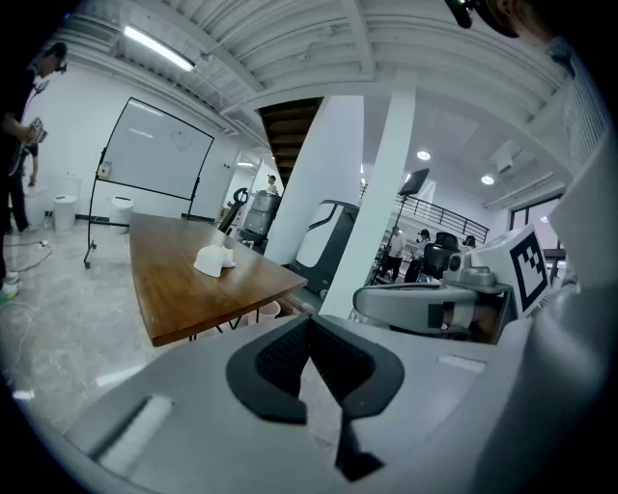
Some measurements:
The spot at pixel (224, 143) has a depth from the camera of 289 cm.
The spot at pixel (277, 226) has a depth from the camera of 153 cm.
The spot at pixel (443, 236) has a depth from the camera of 145 cm.
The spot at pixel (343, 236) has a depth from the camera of 147 cm.
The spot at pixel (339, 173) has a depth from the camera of 235 cm.
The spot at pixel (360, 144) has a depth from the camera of 286 cm.
